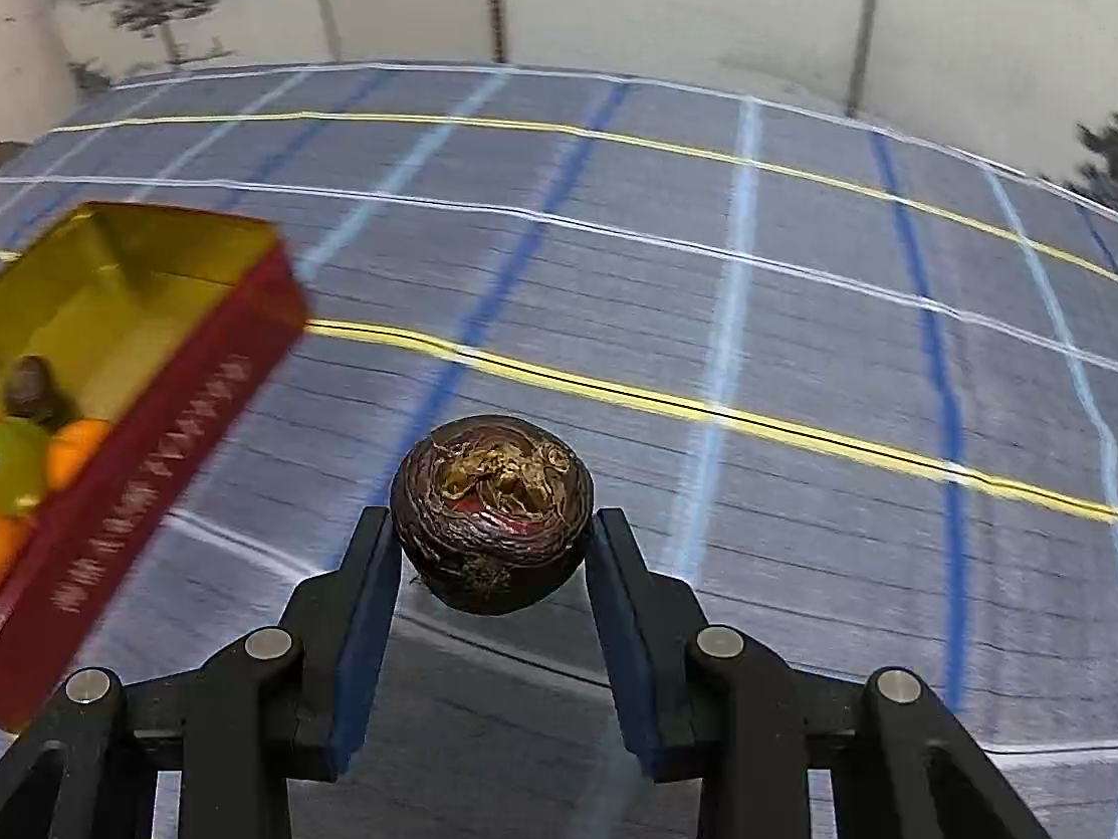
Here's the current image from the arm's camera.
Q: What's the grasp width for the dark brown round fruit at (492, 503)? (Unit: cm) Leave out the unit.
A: 3.7
